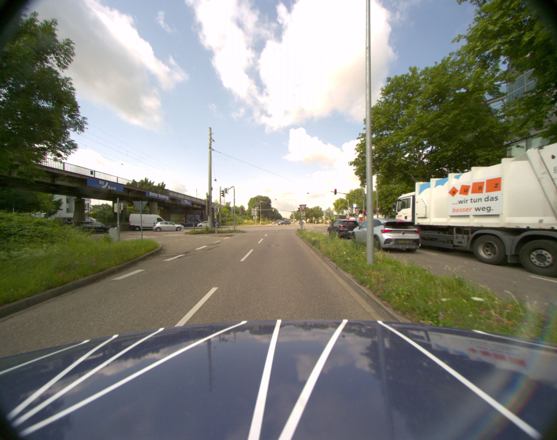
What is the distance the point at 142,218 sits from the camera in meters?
28.5

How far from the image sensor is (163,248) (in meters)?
12.7

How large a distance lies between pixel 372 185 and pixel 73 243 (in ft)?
80.8

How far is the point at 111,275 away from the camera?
20.6 feet

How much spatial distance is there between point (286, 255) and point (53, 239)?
12.4 meters

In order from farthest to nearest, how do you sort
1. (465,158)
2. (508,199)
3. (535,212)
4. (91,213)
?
(91,213), (465,158), (508,199), (535,212)

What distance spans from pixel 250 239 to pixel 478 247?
548 inches

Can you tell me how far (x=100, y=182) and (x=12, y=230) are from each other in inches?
717

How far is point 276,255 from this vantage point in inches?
367

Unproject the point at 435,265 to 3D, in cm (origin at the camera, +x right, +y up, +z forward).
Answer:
(560, -154, 701)

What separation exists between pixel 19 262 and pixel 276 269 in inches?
355

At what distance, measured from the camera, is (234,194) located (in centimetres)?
2627

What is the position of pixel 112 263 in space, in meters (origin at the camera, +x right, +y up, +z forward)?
(-5.87, -1.44, 6.86)

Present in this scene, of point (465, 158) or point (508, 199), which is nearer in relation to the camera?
point (508, 199)

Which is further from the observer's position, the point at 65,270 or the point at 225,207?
the point at 225,207

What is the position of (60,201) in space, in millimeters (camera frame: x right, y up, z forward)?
(-63755, 6063, 56805)

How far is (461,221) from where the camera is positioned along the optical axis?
298 inches

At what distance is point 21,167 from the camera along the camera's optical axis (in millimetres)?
6313

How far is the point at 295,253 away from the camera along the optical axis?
982cm

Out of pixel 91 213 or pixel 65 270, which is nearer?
pixel 65 270

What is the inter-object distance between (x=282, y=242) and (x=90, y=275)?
10.2 meters

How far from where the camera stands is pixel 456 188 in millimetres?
7713

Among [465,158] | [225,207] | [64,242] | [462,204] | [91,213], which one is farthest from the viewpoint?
[225,207]
